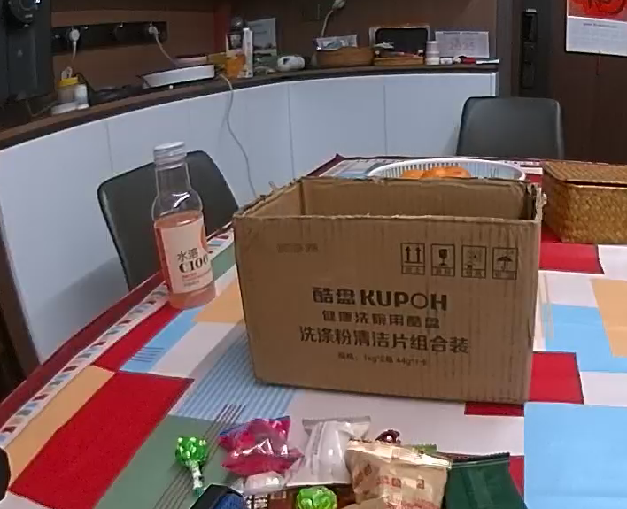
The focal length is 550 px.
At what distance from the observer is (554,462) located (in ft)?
1.07

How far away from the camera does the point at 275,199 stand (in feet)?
1.63

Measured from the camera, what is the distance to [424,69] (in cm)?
216.4

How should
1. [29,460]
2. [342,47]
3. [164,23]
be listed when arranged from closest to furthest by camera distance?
[29,460] → [164,23] → [342,47]

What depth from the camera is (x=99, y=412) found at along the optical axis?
1.530 ft

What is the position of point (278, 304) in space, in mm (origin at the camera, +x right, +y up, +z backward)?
(-28, -38, -432)

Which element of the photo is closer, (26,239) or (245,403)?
(245,403)

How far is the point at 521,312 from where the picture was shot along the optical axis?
36.0 cm

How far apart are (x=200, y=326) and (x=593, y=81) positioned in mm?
2425

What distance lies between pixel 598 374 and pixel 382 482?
245mm

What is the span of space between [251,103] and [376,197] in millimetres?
1657

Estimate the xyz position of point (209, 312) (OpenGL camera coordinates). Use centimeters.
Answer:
(-12.6, -6.6, -64.2)

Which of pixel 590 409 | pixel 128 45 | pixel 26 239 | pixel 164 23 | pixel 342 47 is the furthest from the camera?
pixel 342 47

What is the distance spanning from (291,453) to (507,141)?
1.75 m

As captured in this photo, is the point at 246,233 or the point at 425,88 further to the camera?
the point at 425,88

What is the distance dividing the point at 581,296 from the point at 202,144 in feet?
4.72

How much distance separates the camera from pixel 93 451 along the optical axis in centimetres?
41.3

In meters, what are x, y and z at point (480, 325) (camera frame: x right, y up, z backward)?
(0.119, -0.050, -0.375)

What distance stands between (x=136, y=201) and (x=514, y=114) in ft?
4.56

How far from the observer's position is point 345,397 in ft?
1.44

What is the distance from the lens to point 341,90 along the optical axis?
2299mm

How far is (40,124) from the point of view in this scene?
44.70 inches

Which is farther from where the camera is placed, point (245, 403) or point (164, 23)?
point (164, 23)
